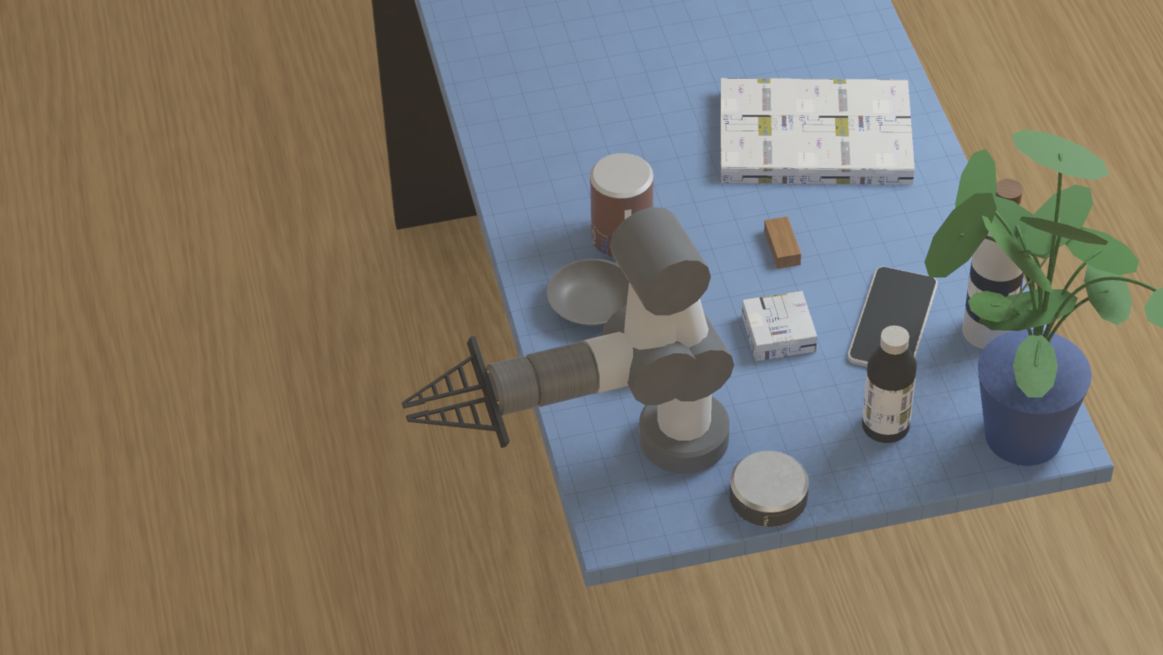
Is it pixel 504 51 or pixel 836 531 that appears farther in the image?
pixel 504 51

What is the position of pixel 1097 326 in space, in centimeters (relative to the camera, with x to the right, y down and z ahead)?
(82.8, -0.2, 417.6)

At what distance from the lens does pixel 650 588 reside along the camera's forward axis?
384.6 cm

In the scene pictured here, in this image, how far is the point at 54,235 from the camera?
14.299ft

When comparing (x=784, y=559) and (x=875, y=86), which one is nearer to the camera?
(x=875, y=86)

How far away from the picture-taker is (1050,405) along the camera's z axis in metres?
2.783

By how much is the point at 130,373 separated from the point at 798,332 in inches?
60.07

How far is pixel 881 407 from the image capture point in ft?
9.357

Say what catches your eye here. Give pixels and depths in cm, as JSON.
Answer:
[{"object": "bowl", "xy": [588, 291], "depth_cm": 305.2}, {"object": "block", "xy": [782, 242], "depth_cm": 307.7}]

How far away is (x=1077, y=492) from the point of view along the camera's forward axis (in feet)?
12.962

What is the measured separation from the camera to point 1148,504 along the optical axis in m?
3.932

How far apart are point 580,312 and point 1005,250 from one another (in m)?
0.597

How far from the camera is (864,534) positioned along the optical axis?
390.6cm

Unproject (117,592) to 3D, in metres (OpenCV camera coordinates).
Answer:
(-0.688, 0.392, 3.861)

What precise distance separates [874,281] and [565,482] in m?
0.462

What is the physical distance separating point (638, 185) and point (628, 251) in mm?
376

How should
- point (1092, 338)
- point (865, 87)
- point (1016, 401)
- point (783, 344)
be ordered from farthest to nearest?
point (1092, 338) > point (865, 87) > point (783, 344) > point (1016, 401)

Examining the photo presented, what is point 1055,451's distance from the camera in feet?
9.401
